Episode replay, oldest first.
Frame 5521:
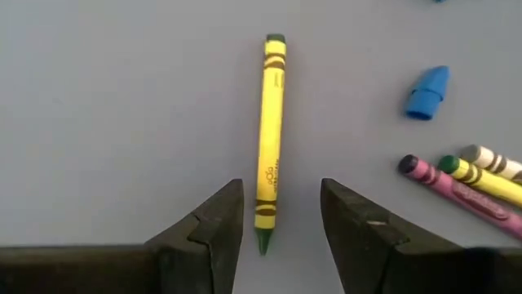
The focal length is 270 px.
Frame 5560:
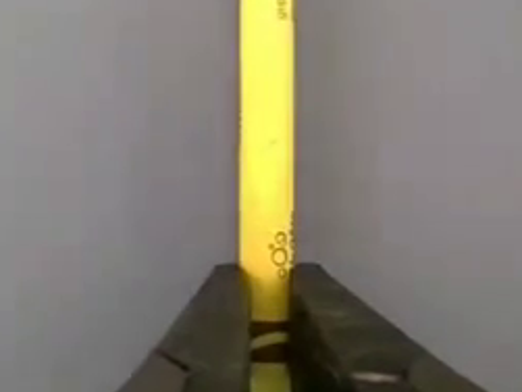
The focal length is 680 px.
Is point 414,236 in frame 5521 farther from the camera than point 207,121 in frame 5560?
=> No
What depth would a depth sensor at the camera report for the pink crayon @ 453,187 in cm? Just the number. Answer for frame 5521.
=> 11.1
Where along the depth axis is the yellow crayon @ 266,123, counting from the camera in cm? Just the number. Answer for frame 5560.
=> 10.0
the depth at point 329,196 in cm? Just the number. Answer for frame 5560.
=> 11.6
